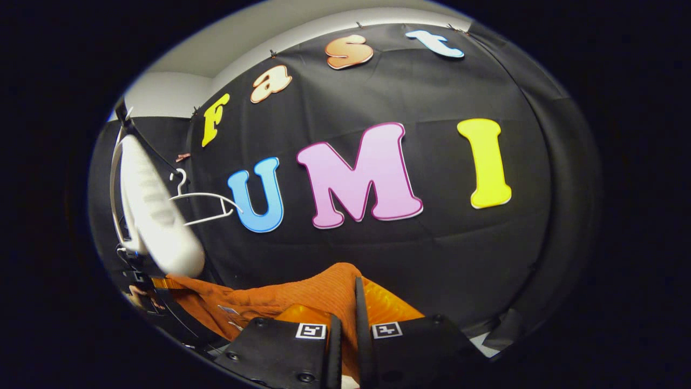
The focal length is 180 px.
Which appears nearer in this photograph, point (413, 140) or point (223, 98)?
point (413, 140)

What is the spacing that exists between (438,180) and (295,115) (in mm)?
519

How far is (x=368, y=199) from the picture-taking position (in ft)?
1.536

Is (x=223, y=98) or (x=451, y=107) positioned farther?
(x=223, y=98)

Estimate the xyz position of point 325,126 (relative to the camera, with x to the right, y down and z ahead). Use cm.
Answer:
(-6.6, -26.0, 49.6)

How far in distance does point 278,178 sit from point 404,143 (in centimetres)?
42.8

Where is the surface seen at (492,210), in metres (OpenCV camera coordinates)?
(0.408, 0.038, 0.349)

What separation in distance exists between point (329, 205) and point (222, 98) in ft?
3.151

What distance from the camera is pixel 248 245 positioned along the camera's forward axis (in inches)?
25.73

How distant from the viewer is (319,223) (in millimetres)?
528

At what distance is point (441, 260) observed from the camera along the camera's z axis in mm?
405

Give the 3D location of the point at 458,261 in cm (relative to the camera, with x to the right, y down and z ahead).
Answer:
(32.3, 20.4, 38.7)

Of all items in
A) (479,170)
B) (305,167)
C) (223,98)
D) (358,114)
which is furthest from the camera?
(223,98)

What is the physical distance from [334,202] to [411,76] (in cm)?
53.6

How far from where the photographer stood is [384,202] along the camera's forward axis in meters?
0.451

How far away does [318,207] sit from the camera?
52.4 centimetres

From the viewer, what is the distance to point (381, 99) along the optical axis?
43.4cm

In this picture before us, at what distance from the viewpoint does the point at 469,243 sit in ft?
1.231

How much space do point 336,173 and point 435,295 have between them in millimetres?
548

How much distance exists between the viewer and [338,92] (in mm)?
473

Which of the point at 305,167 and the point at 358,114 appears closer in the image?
the point at 358,114

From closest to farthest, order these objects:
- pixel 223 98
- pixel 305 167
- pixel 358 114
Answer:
1. pixel 358 114
2. pixel 305 167
3. pixel 223 98

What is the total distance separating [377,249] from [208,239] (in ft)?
2.998
